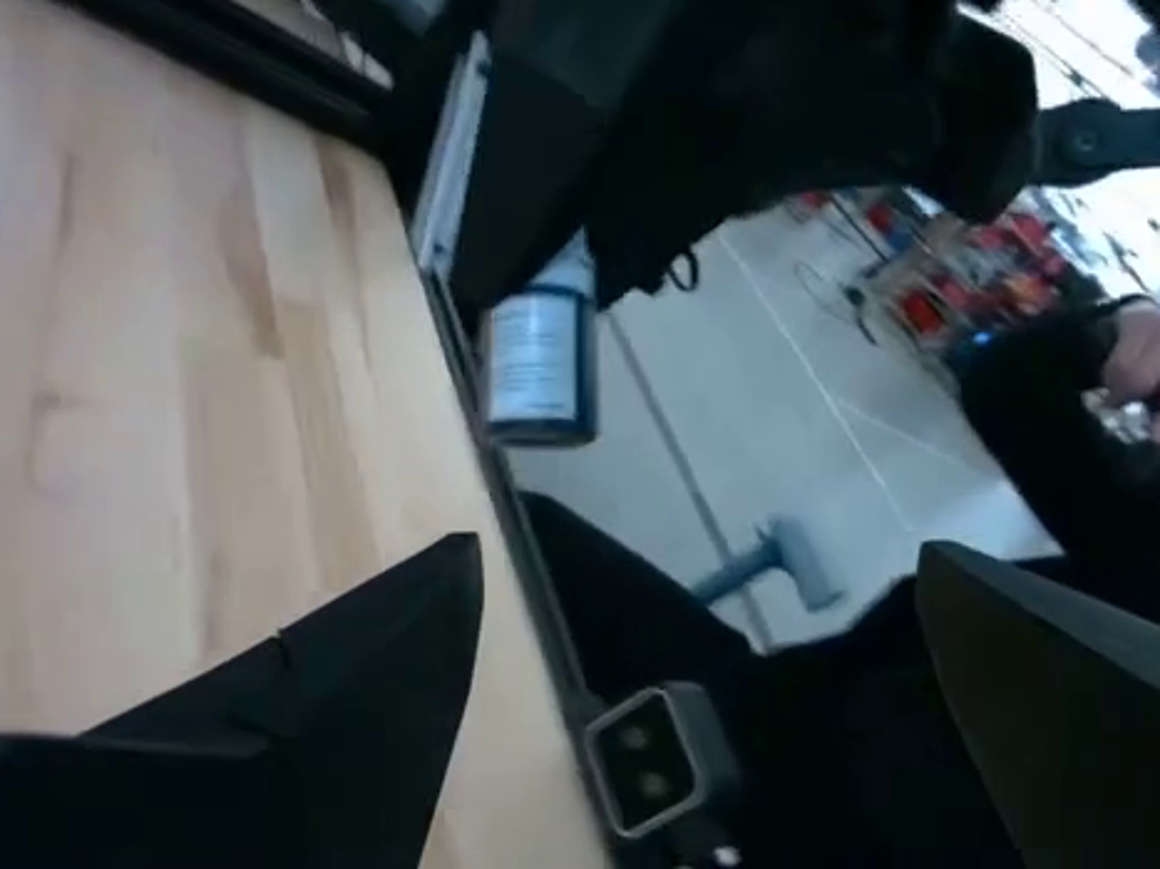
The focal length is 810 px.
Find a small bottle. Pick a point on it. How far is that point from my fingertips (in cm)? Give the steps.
Where the fingertips would meet: at (705, 570), depth ≈ 11.0 cm
Small bottle: at (537, 405), depth ≈ 12.1 cm
Forward = object depth - fingertip depth = 12.1 - 11.0 = 1.1 cm
Right of the fingertips ≈ -2.4 cm
Down from the fingertips ≈ -2.3 cm
Straight-line distance = √(forward² + right² + down²) = √(1.1² + (-2.4)² + (-2.3)²) = 3.5 cm
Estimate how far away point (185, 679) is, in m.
0.235
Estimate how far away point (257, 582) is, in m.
0.272
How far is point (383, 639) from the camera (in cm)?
7.5
